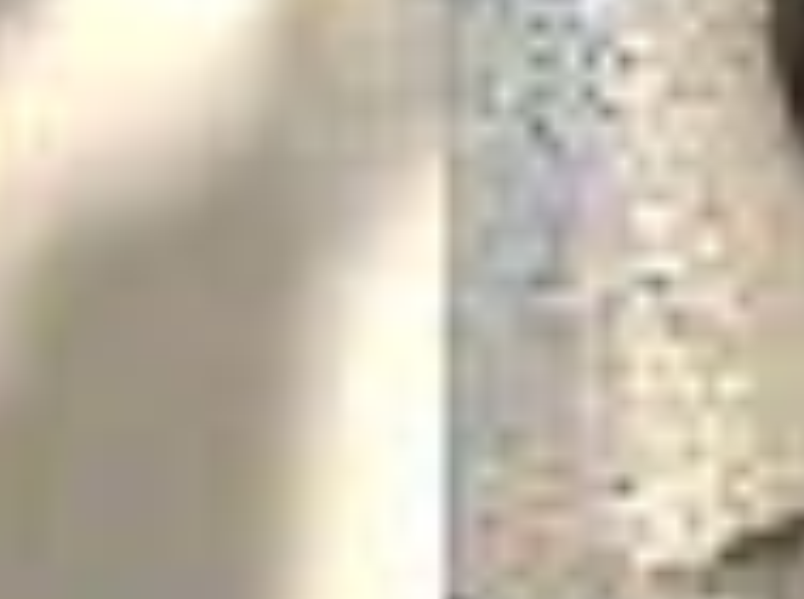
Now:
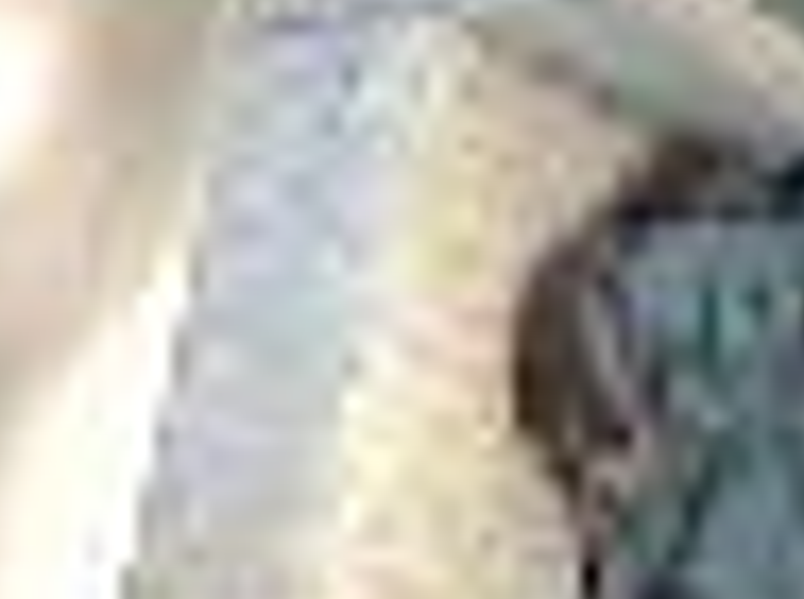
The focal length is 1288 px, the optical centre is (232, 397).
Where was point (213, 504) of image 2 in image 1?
[508, 275]
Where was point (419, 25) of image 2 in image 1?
out of view
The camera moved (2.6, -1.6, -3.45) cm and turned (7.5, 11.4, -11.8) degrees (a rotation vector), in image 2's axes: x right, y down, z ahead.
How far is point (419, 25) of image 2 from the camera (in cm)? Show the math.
Match in image 1: out of view, so can't triangulate
Depth: about 101.9 cm
